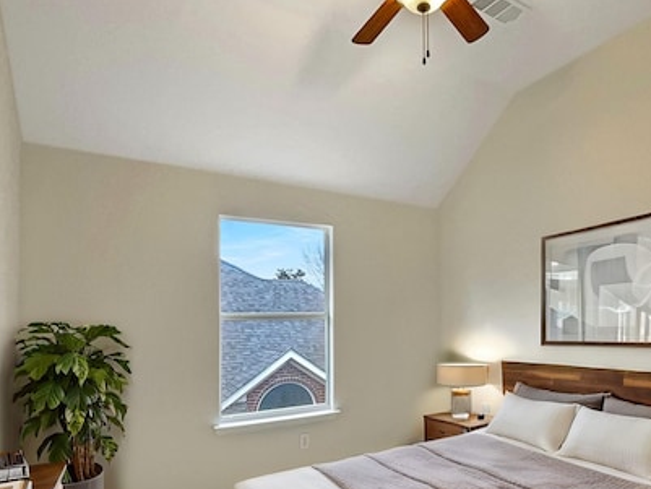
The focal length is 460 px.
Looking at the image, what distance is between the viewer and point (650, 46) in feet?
9.49

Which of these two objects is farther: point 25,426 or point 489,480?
point 25,426

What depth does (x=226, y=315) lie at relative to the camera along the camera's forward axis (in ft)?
12.6

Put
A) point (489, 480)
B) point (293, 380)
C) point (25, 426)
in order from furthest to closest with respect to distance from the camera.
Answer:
point (293, 380), point (25, 426), point (489, 480)

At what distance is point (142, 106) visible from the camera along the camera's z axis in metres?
3.30

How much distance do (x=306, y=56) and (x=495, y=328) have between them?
2.68 m

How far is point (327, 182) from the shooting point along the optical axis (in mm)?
4167

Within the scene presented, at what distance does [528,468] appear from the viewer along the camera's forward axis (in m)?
2.41

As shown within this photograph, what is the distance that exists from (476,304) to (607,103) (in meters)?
1.96

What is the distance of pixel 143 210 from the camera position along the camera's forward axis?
3.59m

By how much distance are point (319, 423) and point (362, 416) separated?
0.44 metres

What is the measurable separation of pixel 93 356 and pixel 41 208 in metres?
1.07

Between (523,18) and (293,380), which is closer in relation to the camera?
(523,18)

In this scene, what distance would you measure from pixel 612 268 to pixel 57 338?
11.8ft

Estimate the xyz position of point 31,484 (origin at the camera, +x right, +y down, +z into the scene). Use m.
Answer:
(-1.17, 0.98, 1.94)

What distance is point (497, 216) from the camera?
158 inches

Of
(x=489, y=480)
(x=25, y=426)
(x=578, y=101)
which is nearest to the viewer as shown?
(x=489, y=480)

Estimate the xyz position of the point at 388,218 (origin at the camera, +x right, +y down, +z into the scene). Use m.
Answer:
(0.64, -0.24, 4.50)

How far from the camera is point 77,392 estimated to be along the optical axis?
2711mm

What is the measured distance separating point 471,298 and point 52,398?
3.30 metres

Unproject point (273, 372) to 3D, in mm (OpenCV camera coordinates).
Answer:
(-427, 1109, 3960)

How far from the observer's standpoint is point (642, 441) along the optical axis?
90.0 inches

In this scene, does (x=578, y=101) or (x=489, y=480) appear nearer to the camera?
(x=489, y=480)
